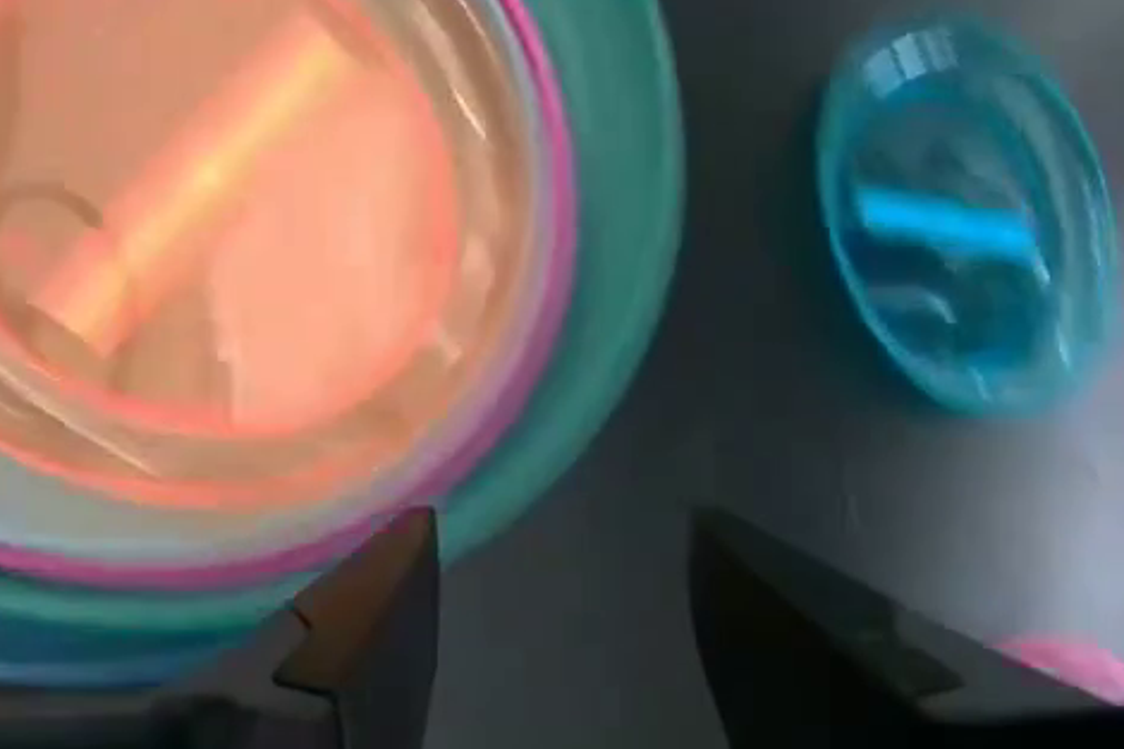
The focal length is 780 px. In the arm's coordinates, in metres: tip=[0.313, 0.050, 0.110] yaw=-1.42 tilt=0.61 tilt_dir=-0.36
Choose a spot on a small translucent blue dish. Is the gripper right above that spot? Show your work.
Small translucent blue dish: at (967, 209)
Where the gripper would land: (387, 561)
Error right in the image ~ 0.239 m
Error up in the image ~ 0.143 m
Image right, in the arm's axes = (cos(yaw), sin(yaw)) = (cos(-1.42), sin(-1.42)) = (0.150, -0.989)
Image up, in the arm's axes = (-sin(yaw), cos(yaw)) = (0.989, 0.150)
Move = error right * image right + error up * image up = 0.239 * (0.150, -0.989) + 0.143 * (0.989, 0.150) = (0.177, -0.215) m
Target = tip + move = (0.313, 0.050) + (0.177, -0.215) = (0.490, -0.165) m
Length of the move = sqrt(0.177**2 + (-0.215)**2) = 0.278 m
Lined up (within 0.02 m)? 0.278 >= 0.02, so no
